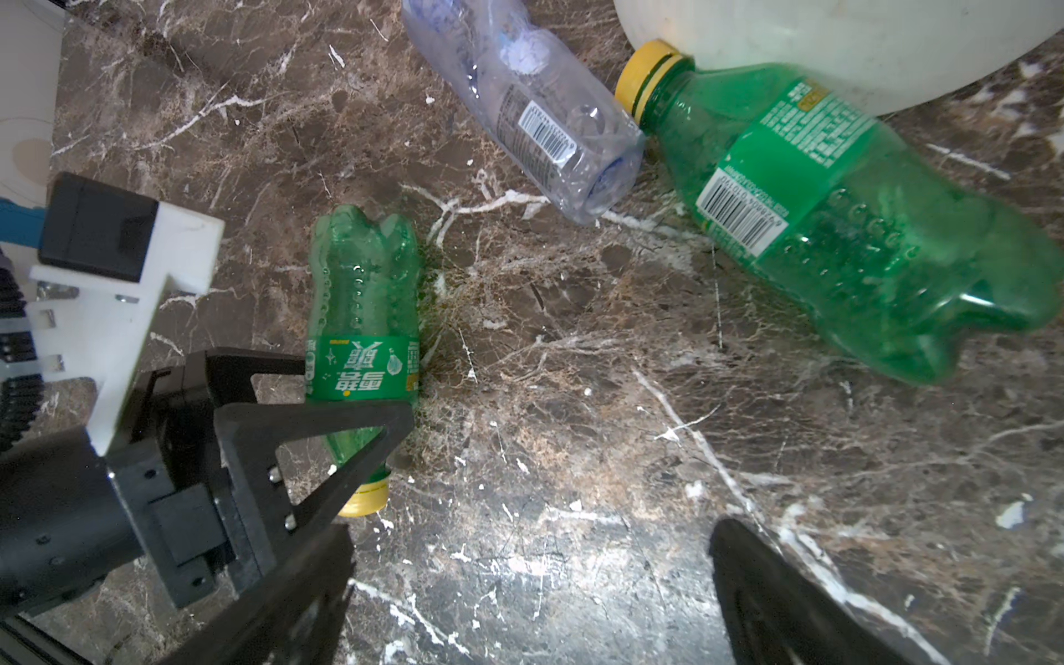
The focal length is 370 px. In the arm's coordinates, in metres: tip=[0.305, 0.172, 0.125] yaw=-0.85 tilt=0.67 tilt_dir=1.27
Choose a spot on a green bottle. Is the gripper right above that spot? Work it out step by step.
Green bottle: pixel (910, 261)
Where the gripper would land: (607, 449)
Error right in the image ≈ 0.106 m
Error up in the image ≈ 0.072 m
Image right, in the arm's axes = (cos(yaw), sin(yaw)) = (cos(-0.85), sin(-0.85)) = (0.660, -0.751)
Image up, in the arm's axes = (-sin(yaw), cos(yaw)) = (0.751, 0.660)
Move = error right × image right + error up × image up = 0.106 × (0.660, -0.751) + 0.072 × (0.751, 0.660) = (0.124, -0.032) m
Goal = tip + move = (0.305, 0.172) + (0.124, -0.032) = (0.429, 0.140) m
Distance to move = √(0.124² + (-0.032)²) = 0.128 m
Lined up (within 0.02 m)? 0.128 ≥ 0.02, so no
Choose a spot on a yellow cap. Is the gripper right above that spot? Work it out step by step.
Yellow cap: pixel (655, 59)
Where the gripper would land: (607, 449)
Error right in the image ≈ 0.033 m
Error up in the image ≈ 0.164 m
Image right, in the arm's axes = (cos(yaw), sin(yaw)) = (cos(-0.85), sin(-0.85)) = (0.660, -0.751)
Image up, in the arm's axes = (-sin(yaw), cos(yaw)) = (0.751, 0.660)
Move = error right × image right + error up × image up = 0.033 × (0.660, -0.751) + 0.164 × (0.751, 0.660) = (0.145, 0.083) m
Goal = tip + move = (0.305, 0.172) + (0.145, 0.083) = (0.450, 0.255) m
Distance to move = √(0.145² + 0.083²) = 0.167 m
Lined up (within 0.02 m)? 0.167 ≥ 0.02, so no
